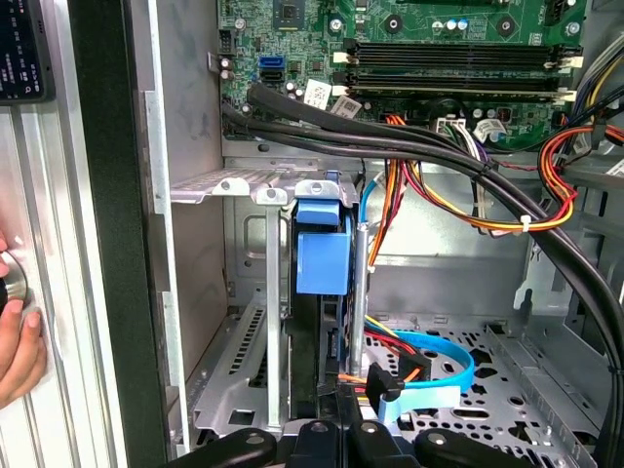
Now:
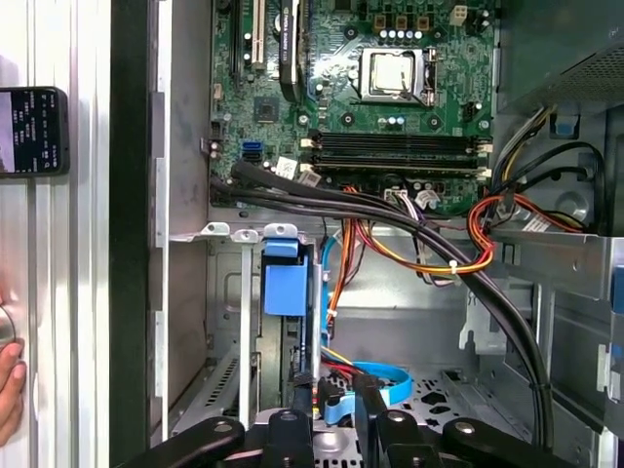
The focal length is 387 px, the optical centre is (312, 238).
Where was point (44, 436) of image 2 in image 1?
[71, 376]
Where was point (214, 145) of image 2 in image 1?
[224, 62]
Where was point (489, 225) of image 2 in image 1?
[563, 163]
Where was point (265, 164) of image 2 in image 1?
[289, 86]
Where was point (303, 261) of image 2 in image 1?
[345, 228]
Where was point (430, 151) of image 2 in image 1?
[497, 67]
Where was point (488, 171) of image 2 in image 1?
[574, 94]
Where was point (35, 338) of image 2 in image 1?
[47, 283]
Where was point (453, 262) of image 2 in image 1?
[526, 218]
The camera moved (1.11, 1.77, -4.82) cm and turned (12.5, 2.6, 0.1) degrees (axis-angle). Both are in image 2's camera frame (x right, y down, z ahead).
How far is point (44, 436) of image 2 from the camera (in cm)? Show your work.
In image 1: (71, 376)
Lens distortion: small
Without the rotation = (71, 376) rotated by (-12.5, -2.6, -0.1) degrees = (16, 488)
Shift in y = 488 - 436 = 52 px
Pixels from centre = 488 - 238 = 250 px
Depth = (focal length * move down - pixels from centre * move ahead) / shift = (387 * 1.77 - 250 * (-4.82)) / 52 = (684.99 - (-1205)) / 52 = 1889.99 / 52 = 36.3 cm
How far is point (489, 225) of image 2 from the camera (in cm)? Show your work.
In image 1: (563, 163)
Lens distortion: small
Without the rotation = (563, 163) rotated by (-12.5, -2.6, -0.1) degrees = (535, 249)
Shift in x = 535 - 489 = 46 px
Pixels from centre = 535 - 312 = 223 px
Depth = (focal length * move right - pixels from centre * move ahead) / shift = (387 * 1.11 - 223 * (-4.82)) / 46 = (429.57 - (-1074.86)) / 46 = 1504.43 / 46 = 32.7 cm
